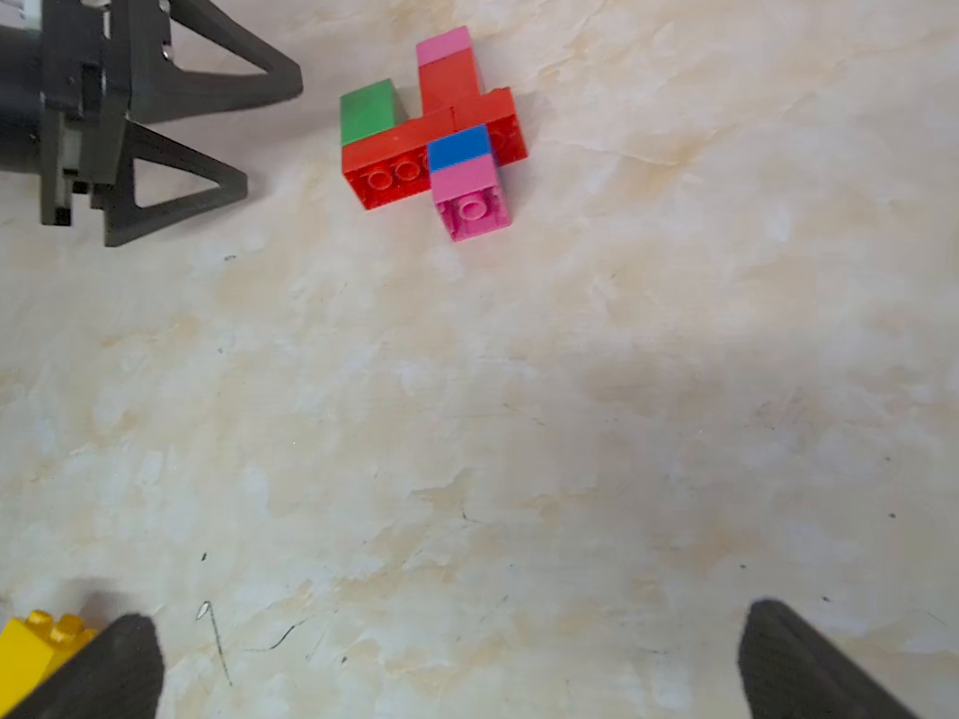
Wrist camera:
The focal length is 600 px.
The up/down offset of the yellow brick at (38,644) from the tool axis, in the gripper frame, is 0.139m down.
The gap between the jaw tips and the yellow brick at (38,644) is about 0.239m.
